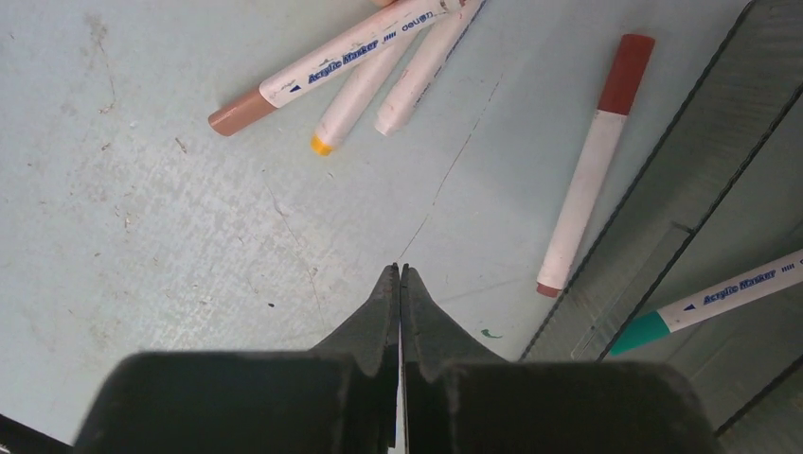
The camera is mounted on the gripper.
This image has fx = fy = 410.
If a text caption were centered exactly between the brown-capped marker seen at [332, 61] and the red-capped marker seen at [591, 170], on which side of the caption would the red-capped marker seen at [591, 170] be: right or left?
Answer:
right
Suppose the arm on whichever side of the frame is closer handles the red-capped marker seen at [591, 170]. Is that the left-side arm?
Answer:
no
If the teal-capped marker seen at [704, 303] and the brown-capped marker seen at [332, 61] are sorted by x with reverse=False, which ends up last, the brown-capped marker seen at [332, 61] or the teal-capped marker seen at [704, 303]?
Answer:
the teal-capped marker
